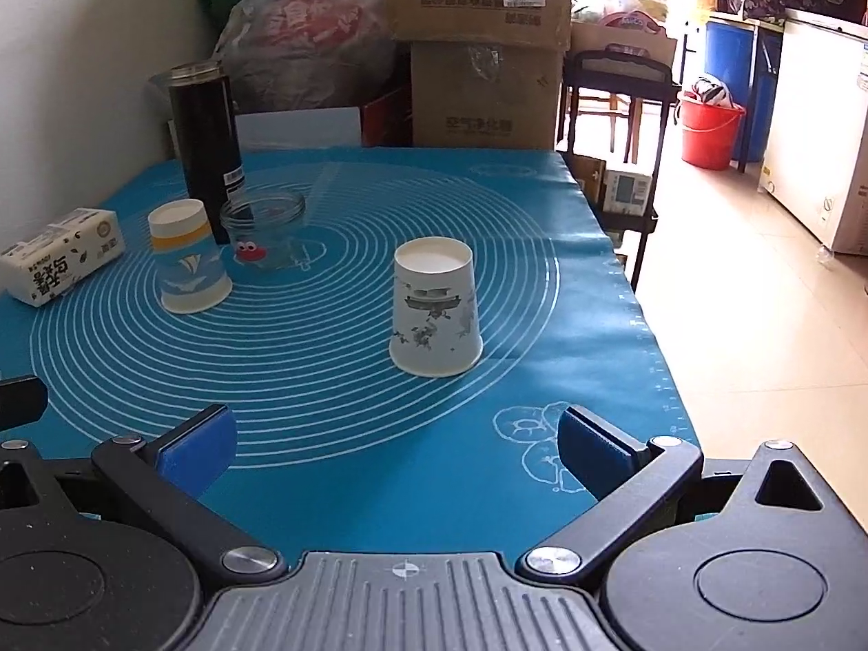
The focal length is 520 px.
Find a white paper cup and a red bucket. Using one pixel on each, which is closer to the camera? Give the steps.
White paper cup: at (434, 305), depth ≈ 32.5 cm
Red bucket: at (710, 131), depth ≈ 191.0 cm
Comparison: 32.5 < 191.0
Answer: white paper cup
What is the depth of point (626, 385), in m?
0.331
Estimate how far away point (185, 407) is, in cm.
32.7
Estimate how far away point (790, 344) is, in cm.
101.2
